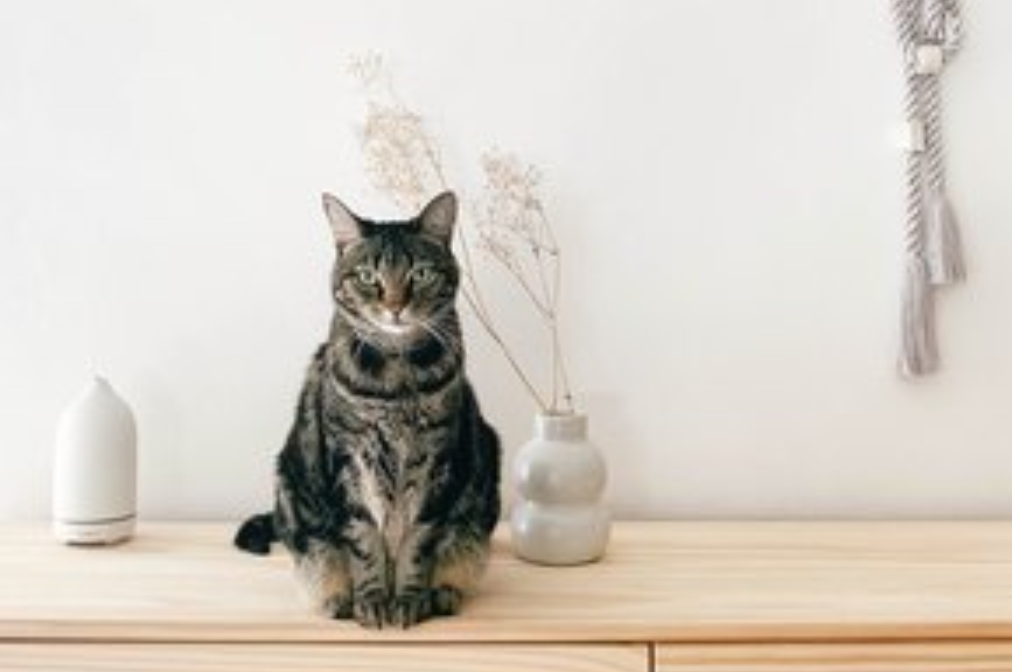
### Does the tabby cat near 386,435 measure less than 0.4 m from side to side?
yes

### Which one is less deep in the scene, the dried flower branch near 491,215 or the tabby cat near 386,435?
the tabby cat

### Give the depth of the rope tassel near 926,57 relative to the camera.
1.482 m

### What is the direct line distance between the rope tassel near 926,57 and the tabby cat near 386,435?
0.747 m

